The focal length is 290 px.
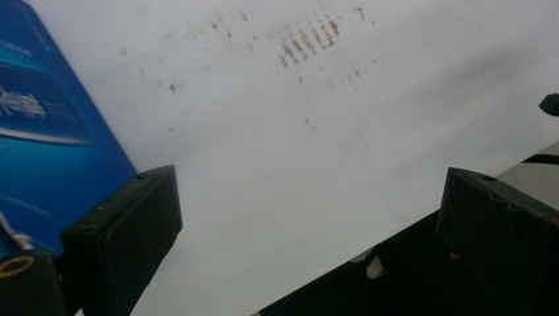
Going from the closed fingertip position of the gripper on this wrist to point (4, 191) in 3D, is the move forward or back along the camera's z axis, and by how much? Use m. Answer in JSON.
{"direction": "forward", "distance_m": 0.023}

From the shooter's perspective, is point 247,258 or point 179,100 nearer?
point 179,100

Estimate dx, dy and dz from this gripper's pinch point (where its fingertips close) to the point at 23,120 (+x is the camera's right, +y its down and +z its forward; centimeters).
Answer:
(-16.7, -3.1, 6.1)

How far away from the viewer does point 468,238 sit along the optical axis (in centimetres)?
8.2

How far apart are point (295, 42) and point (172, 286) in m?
0.294

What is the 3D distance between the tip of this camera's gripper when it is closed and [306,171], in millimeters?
203

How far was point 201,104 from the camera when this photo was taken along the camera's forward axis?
29.8 cm

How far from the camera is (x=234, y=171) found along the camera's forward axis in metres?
0.307

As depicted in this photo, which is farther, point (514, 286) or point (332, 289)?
point (332, 289)

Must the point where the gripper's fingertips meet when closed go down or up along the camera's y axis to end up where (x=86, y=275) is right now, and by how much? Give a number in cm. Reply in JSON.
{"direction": "down", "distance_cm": 1.8}

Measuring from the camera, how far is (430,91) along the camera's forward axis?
32.4 cm

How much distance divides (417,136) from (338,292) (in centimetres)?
27.4

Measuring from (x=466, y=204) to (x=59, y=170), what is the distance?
22.0cm

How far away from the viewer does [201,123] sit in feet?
0.981

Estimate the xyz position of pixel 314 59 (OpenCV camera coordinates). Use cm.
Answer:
(3.7, -10.6, 30.7)

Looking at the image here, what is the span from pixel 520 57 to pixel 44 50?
0.495 metres

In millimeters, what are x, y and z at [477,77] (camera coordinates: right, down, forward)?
(229, -94, 329)

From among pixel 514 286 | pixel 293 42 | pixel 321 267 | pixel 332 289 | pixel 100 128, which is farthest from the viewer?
pixel 332 289

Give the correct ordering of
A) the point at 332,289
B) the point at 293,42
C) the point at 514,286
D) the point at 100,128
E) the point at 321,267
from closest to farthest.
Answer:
the point at 514,286
the point at 100,128
the point at 293,42
the point at 321,267
the point at 332,289

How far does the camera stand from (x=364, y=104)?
0.316 meters

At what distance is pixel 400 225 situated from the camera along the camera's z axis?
33.2cm

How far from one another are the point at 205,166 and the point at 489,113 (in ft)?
1.093

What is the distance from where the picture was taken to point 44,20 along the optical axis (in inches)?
10.85

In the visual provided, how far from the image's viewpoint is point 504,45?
32.9cm

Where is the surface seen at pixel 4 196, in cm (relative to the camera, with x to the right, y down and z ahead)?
(-13.1, 1.8, 13.5)

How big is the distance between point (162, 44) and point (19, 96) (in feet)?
0.459

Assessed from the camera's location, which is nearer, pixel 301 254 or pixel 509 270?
pixel 509 270
